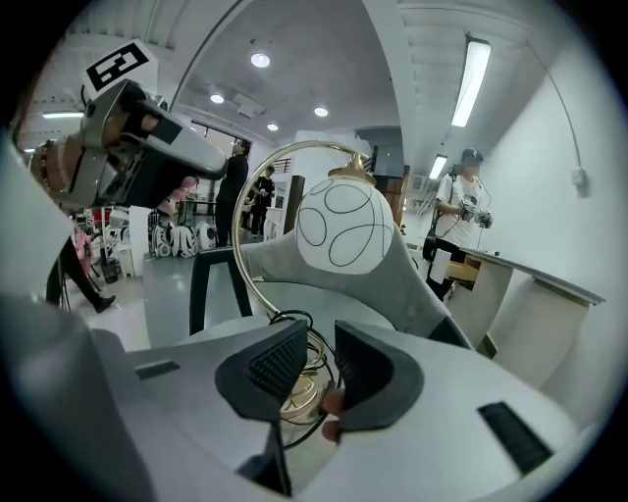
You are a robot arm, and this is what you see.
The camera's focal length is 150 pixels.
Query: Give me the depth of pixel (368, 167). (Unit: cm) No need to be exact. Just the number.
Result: 456
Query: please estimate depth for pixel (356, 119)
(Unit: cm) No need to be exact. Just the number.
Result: 384
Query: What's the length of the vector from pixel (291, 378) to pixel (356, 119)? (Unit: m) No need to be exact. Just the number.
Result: 5.87
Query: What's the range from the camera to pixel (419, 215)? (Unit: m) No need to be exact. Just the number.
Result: 4.88
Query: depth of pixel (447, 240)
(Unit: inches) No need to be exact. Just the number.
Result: 44
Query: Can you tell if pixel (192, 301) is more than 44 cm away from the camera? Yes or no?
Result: no
